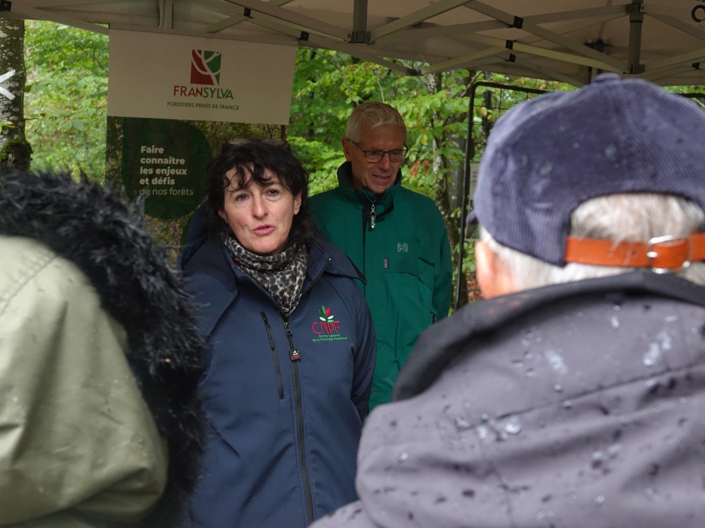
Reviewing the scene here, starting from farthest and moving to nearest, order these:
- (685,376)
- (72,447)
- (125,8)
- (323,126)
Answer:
1. (323,126)
2. (125,8)
3. (72,447)
4. (685,376)

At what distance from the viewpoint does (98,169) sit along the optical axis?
1229 centimetres

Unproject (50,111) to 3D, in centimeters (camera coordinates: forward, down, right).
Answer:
(945, -192, -378)

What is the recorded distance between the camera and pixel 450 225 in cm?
1001

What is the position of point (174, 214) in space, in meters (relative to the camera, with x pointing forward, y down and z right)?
(4.49, -0.30, -1.06)

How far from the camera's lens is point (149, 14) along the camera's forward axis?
4.45 meters

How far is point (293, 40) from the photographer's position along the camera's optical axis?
465cm

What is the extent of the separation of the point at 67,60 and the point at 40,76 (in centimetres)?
62

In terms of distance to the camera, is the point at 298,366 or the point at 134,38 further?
the point at 134,38

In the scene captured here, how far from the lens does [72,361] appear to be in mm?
1098

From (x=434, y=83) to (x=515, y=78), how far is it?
6.30ft

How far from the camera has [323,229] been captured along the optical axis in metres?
2.96

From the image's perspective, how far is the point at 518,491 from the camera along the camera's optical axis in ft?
2.52

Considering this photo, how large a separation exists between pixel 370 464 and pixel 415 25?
4176 mm

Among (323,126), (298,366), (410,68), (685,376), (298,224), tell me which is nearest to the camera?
(685,376)

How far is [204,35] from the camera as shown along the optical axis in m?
4.41

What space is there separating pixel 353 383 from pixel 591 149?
170 centimetres

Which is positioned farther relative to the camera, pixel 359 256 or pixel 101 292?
pixel 359 256

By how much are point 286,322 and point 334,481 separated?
18.8 inches

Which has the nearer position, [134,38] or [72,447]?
[72,447]

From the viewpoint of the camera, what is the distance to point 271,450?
2088mm

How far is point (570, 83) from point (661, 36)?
2.41ft

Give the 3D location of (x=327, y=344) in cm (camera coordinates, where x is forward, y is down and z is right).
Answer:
(224, 24, -7)
